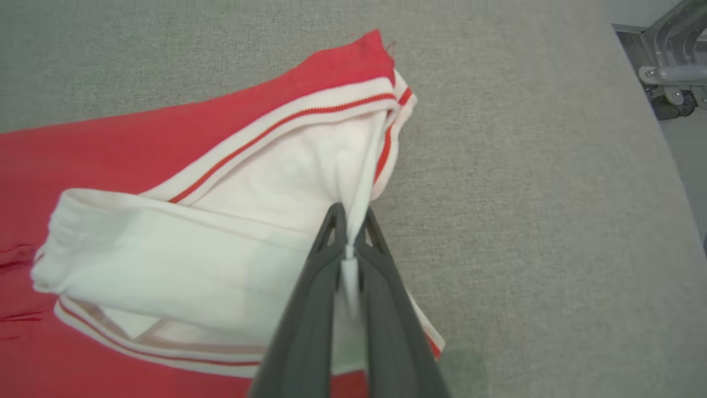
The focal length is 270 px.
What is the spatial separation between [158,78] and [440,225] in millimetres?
192

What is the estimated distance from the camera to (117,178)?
0.143m

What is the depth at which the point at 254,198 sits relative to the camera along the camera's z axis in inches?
5.14

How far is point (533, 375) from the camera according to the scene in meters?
0.138

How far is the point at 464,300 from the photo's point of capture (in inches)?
5.66

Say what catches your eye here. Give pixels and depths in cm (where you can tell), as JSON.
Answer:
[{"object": "garment", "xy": [110, 149], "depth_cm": 14.9}, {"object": "white fabric", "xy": [231, 237]}]

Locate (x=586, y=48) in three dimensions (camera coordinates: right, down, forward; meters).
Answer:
(0.180, -0.112, 0.198)

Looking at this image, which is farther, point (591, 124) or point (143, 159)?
point (591, 124)

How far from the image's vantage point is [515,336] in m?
0.142

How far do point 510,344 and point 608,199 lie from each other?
0.368 ft

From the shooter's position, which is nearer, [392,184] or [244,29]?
[392,184]

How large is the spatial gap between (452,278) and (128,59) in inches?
9.39

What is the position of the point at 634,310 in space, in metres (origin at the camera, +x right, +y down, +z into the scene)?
(0.167, 0.068, 0.149)

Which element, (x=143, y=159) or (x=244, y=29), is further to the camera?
(x=244, y=29)

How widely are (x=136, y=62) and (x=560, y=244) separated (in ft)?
0.930

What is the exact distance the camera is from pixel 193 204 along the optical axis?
0.134m

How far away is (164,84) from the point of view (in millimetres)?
162

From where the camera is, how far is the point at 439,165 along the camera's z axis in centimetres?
16.1
